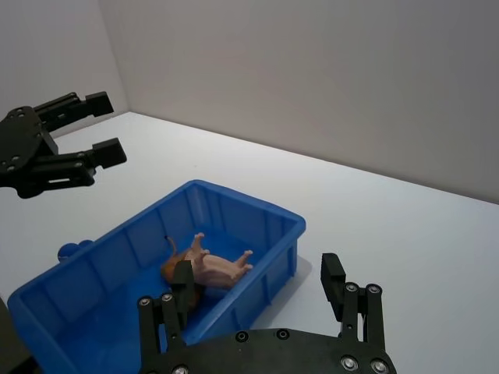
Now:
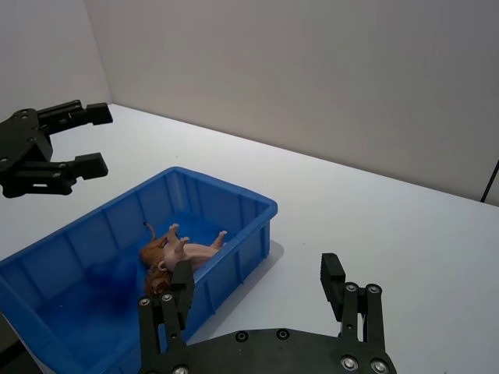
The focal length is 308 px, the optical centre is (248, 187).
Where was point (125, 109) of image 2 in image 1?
[143, 117]
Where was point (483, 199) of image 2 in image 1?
out of view
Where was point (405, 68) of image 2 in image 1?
[438, 69]
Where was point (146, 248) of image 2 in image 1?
[168, 264]
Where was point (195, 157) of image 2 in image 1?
[214, 166]
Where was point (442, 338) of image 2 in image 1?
[498, 372]
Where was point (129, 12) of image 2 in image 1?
[145, 20]
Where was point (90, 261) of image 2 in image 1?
[112, 281]
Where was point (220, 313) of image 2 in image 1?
hidden
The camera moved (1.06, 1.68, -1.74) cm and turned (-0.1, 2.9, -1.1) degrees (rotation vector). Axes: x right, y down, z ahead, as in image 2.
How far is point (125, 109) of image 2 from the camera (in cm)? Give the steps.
In image 1: (143, 117)
Lens distortion: small
Corrected for the turn = (143, 117) rotated by (0.1, -2.9, 1.1) degrees = (127, 113)
Parallax in y = 113 - 109 = 4 px, too small to triangulate
Depth by eye ~ 86.5 cm
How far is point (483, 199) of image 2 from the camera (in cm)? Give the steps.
In image 1: out of view, so can't triangulate
Depth by eye ~ 43.6 cm
